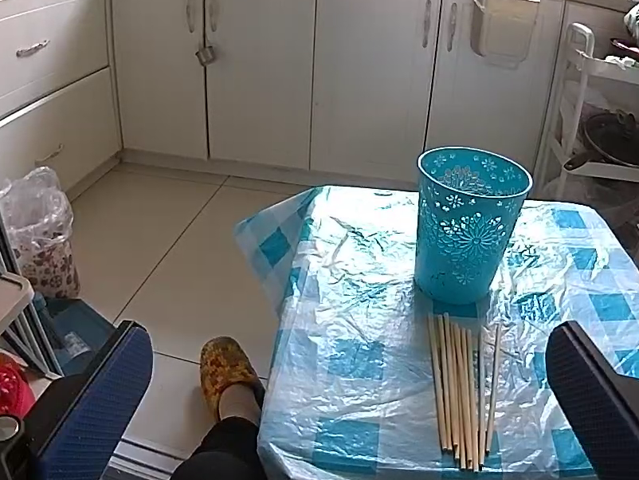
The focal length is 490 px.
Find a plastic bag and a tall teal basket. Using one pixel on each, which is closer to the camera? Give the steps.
Plastic bag: pixel (37, 211), depth ~ 98.5 cm
Tall teal basket: pixel (452, 214), depth ~ 53.5 cm
Compare the depths: 53.5 < 98.5
Closer: tall teal basket
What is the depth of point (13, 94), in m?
1.138
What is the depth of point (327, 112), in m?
1.595
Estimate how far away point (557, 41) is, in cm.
136.4
